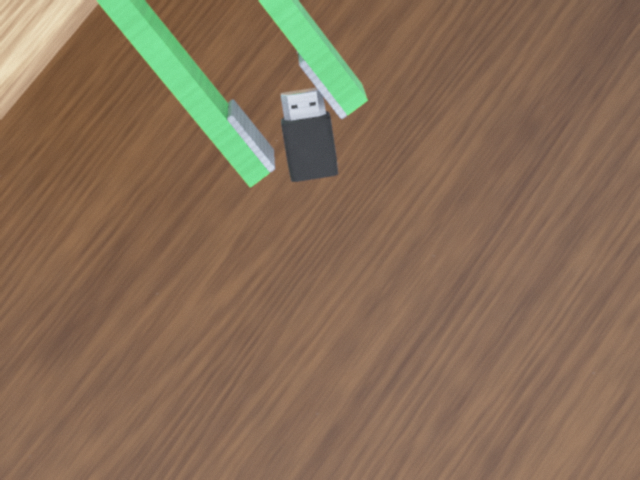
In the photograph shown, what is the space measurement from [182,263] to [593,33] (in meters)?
0.541

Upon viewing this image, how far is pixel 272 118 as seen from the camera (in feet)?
4.702

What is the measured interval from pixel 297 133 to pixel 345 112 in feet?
0.062

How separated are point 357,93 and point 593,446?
40.99 inches

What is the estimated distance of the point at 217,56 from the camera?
144.4 cm

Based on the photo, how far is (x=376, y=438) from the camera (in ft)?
4.496

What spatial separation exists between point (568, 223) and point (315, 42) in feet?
3.469

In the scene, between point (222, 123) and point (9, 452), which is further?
point (9, 452)

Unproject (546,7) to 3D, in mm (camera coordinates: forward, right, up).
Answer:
(1481, 261, 268)

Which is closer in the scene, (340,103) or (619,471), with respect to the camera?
(340,103)

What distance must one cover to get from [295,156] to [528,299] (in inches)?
39.85

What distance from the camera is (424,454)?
137.0cm

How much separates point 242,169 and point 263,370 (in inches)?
38.02

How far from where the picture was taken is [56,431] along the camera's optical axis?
135.0cm

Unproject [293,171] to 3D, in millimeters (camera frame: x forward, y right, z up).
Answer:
(433, -9, 23)

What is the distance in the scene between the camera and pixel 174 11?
145.1 centimetres

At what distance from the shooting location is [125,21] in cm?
40.7

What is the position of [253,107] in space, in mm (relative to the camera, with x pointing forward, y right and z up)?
(1434, -74, 148)

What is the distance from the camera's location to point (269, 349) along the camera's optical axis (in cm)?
138.2

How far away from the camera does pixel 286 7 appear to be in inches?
16.06
